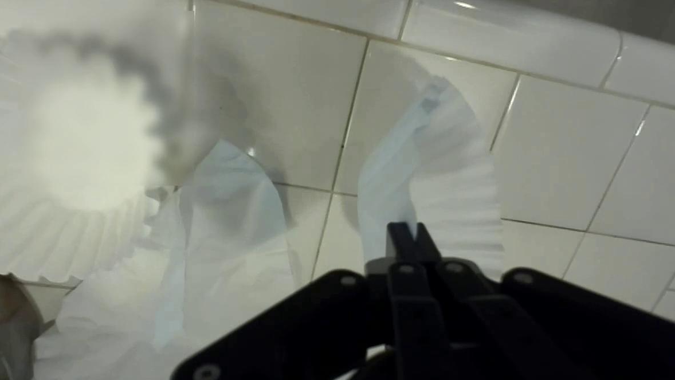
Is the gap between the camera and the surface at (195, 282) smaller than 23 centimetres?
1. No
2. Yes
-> 1.
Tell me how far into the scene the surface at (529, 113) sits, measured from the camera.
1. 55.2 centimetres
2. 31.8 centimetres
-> 2.
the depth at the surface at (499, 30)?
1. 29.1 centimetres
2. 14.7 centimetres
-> 1.
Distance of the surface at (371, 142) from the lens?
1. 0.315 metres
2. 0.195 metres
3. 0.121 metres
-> 1.
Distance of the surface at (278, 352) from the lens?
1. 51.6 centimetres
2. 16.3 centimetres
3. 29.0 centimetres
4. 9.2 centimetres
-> 4.
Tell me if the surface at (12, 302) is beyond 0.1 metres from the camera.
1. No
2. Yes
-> 2.
